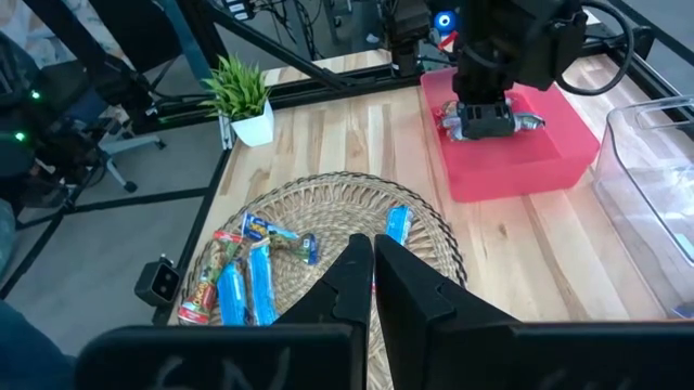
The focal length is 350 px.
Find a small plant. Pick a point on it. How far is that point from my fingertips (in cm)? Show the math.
Where the fingertips would meet: at (379, 252), depth ≈ 10.9 cm
Small plant: at (236, 86), depth ≈ 59.6 cm
Ahead = object depth - fingertip depth = 59.6 - 10.9 = 48.7 cm
Right of the fingertips ≈ -19.3 cm
Down from the fingertips ≈ -19.9 cm
Straight-line distance = √(ahead² + right² + down²) = √(48.7² + (-19.3)² + (-19.9)²) = 56.0 cm
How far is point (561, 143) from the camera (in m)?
0.50
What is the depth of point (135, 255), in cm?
167.7
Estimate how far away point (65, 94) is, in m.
1.67
